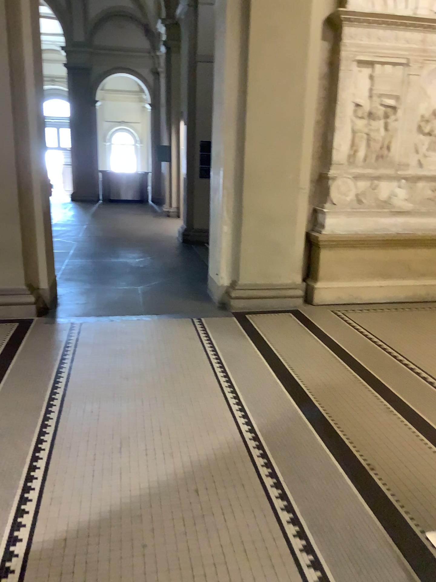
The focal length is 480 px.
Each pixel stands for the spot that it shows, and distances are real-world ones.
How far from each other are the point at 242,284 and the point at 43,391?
242cm

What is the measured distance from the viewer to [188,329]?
436 cm

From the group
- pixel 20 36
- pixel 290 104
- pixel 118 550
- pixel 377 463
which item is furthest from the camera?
pixel 290 104

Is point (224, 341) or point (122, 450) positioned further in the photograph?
point (224, 341)

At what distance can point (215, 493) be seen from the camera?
2254 mm

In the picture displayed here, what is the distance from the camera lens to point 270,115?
4.59 m

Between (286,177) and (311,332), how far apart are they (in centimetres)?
154

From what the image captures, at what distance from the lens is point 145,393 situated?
3.18 metres

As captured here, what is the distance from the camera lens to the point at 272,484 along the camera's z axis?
2314 mm

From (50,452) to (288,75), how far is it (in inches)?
148

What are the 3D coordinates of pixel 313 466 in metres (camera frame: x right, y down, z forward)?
(0.49, 0.93, 2.48)

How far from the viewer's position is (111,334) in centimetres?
419

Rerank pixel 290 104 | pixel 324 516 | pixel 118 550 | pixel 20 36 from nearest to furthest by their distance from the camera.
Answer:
1. pixel 118 550
2. pixel 324 516
3. pixel 20 36
4. pixel 290 104

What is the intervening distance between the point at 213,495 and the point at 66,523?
65 centimetres

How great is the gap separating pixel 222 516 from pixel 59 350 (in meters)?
2.19

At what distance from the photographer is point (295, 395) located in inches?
127

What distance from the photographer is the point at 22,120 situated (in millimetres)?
4262

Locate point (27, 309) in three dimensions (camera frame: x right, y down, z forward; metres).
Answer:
(-1.83, 0.24, 4.64)

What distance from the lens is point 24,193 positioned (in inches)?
173

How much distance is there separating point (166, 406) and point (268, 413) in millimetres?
638

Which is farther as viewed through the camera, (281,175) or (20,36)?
(281,175)

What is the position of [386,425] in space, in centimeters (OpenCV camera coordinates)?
(101, 84, 288)

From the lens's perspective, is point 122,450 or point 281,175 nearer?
point 122,450
